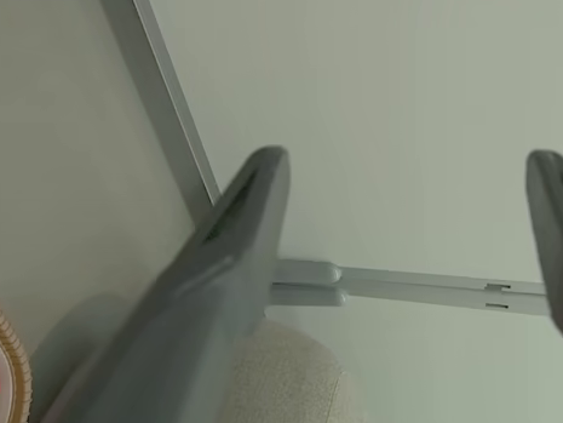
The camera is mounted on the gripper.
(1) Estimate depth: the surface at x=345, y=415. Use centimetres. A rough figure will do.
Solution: ~64 cm.
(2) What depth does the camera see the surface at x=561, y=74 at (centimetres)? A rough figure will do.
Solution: ~58 cm.
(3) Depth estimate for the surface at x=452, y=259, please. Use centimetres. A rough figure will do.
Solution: ~85 cm.
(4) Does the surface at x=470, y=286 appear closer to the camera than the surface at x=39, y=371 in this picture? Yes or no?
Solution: No.
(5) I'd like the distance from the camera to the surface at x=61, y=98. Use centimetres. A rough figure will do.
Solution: ~69 cm.
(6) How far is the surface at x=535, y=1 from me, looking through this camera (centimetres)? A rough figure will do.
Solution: ~53 cm.
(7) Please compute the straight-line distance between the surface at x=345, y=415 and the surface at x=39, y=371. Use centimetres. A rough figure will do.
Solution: ~33 cm.
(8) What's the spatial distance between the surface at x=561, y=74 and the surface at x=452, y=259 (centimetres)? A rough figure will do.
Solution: ~35 cm.
